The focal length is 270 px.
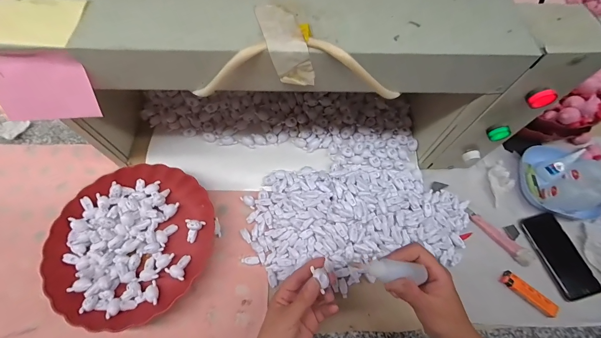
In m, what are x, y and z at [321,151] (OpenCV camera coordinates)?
(0.040, -0.034, 0.520)

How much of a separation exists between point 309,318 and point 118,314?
0.280m

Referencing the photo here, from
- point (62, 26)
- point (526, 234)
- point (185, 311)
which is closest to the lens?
point (62, 26)

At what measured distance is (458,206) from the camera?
1.595 ft

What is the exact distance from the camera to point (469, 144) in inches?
17.93

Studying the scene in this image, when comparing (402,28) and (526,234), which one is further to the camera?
(526,234)

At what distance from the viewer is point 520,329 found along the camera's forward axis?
0.419 meters

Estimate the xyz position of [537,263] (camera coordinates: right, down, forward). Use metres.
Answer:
(0.395, 0.158, 0.454)

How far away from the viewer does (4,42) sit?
0.272 m

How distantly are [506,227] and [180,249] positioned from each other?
1.838ft

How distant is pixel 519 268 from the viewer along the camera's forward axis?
453 millimetres

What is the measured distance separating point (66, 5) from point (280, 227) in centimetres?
38.6

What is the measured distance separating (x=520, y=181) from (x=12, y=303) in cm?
86.6

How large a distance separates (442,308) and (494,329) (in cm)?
22.5

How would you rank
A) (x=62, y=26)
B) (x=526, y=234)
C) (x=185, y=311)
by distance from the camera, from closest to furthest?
(x=62, y=26)
(x=185, y=311)
(x=526, y=234)

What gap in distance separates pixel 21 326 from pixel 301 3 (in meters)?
0.586

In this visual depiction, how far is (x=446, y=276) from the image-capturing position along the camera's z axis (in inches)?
11.89

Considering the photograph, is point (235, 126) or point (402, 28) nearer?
point (402, 28)

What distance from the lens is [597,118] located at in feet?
1.621

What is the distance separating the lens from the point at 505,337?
0.413 m

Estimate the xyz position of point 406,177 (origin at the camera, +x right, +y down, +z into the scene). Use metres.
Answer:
(0.195, 0.015, 0.503)

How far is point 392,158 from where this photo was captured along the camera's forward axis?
1.673ft

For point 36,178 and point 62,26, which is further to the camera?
point 36,178
